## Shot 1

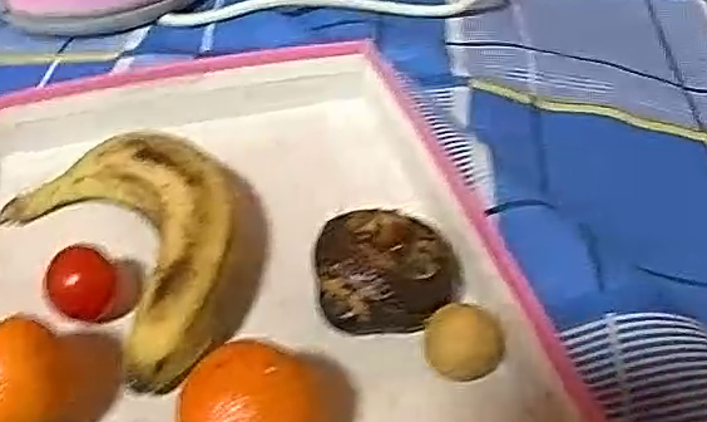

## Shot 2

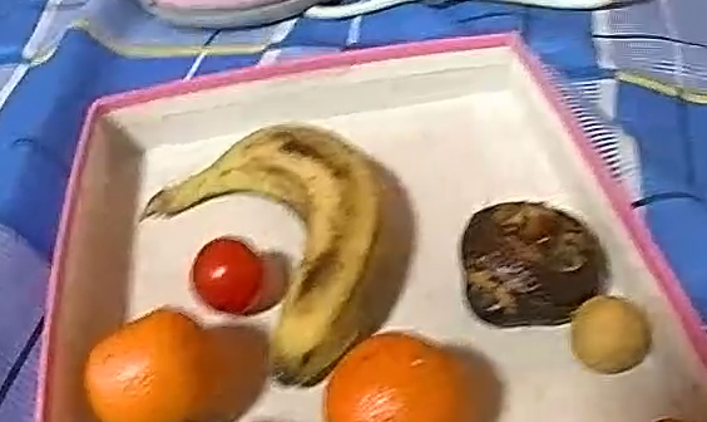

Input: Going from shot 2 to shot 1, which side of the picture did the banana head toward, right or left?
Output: left
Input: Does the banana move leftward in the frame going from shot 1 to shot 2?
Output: no
